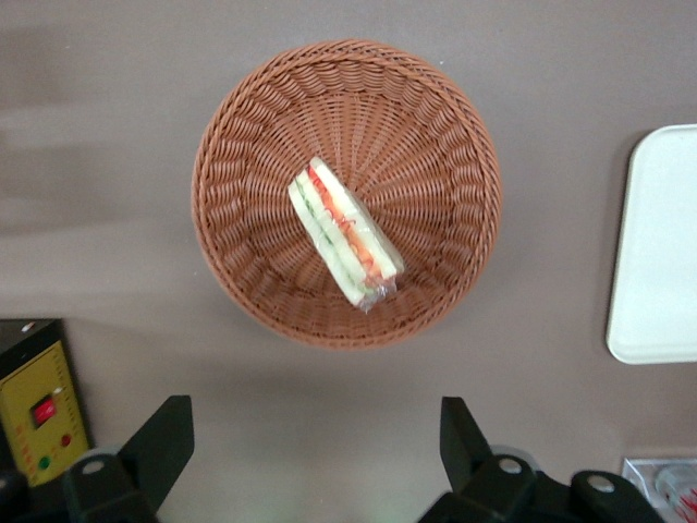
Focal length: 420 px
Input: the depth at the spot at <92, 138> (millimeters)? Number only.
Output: 436
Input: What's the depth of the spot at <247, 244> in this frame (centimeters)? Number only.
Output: 45.2
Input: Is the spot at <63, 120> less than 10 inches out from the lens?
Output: No
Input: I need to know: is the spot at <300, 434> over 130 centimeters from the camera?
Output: No
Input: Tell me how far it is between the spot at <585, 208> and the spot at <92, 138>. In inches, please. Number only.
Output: 20.6
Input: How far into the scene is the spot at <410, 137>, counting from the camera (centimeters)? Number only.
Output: 41.5
